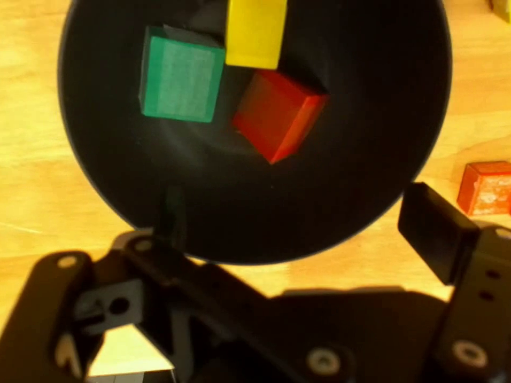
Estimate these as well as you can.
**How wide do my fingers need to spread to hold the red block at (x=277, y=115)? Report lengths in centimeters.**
4.3

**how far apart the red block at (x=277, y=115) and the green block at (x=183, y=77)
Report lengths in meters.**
0.055

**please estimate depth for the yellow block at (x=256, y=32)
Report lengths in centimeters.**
18.8

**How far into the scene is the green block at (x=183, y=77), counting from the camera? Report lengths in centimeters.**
19.5

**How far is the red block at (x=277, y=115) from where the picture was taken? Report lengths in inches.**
8.4

